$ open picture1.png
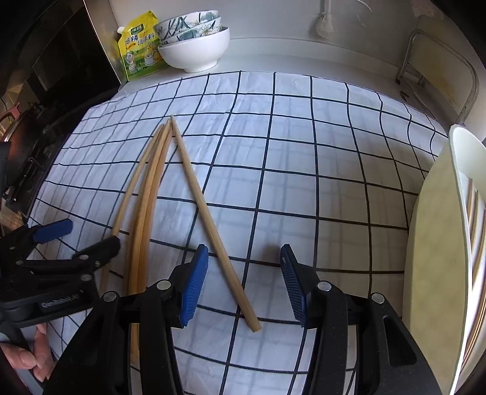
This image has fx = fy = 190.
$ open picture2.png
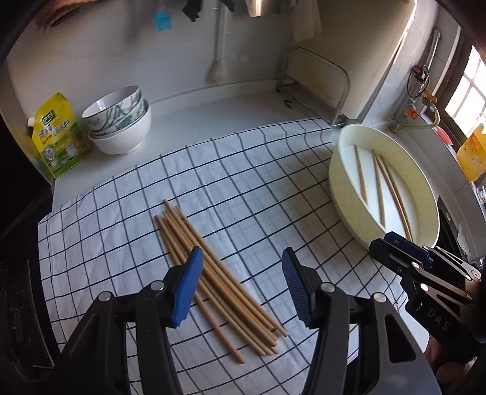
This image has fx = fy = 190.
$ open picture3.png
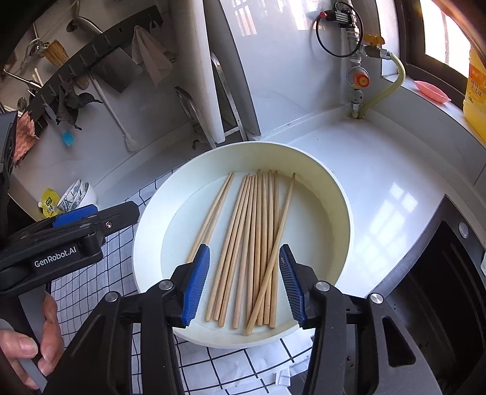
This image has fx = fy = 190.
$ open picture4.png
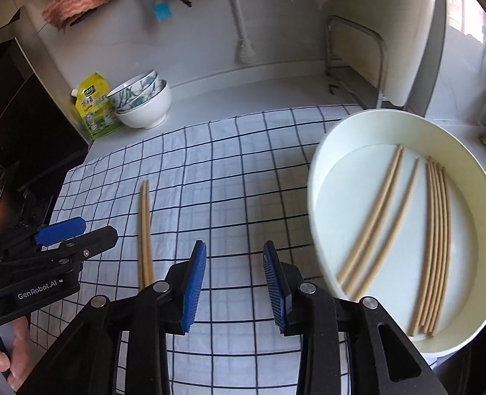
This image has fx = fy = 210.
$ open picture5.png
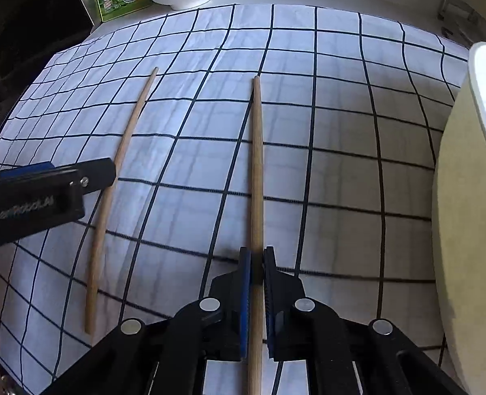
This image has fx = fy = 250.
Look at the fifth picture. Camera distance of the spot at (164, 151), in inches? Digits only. 6.7
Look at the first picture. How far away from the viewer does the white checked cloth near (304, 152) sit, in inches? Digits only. 6.5
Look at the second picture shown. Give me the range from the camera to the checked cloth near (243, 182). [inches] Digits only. 12.1
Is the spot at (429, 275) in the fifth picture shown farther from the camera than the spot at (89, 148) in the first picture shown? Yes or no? No
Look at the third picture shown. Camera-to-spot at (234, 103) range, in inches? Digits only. 12.8
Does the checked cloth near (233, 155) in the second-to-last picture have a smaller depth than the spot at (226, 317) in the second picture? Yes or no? No
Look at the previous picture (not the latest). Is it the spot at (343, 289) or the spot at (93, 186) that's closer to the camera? spot at (343, 289)
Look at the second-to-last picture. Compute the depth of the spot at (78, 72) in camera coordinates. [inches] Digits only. 13.7
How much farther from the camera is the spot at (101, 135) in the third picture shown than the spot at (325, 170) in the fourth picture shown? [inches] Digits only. 6.7
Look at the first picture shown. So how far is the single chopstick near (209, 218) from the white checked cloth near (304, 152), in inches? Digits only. 4.2
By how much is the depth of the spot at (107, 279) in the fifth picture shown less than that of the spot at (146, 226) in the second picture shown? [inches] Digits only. 4.5
